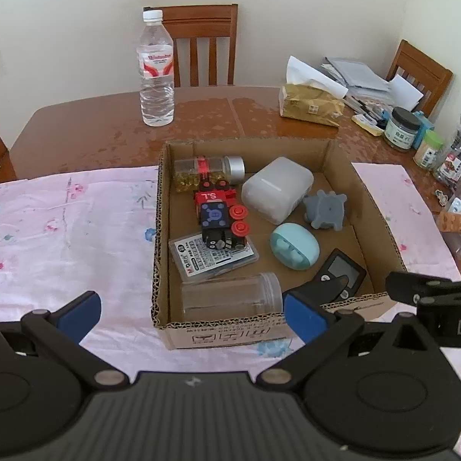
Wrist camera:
[request] What horizontal direction, left or right, takes the box at (366, 238) to the white container at (281, 184) in this picture?
[reply] Left
[request] Looking at this image, is the white container at (281, 184) too wide for a gripper whose fingers open to 100 mm?
[reply] No
